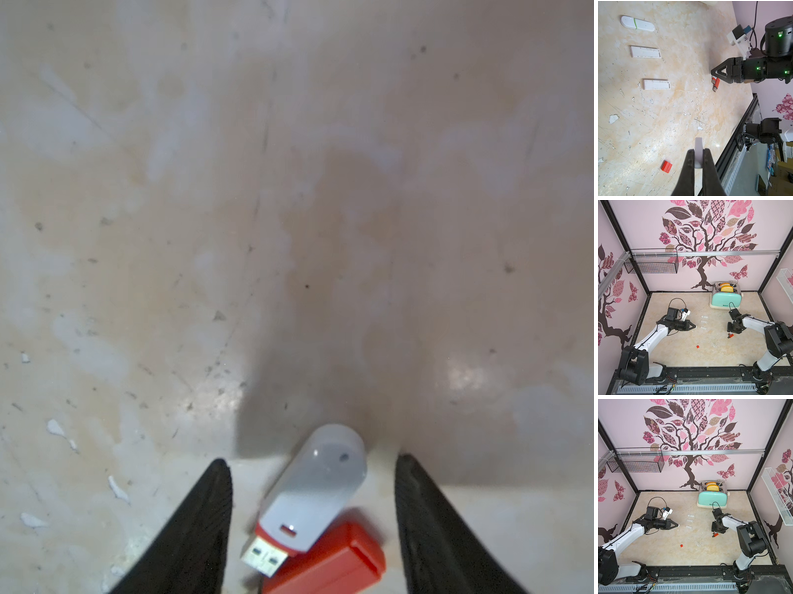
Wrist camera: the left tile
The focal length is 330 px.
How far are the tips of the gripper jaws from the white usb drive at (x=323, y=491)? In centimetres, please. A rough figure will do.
Approximately 1 centimetre.

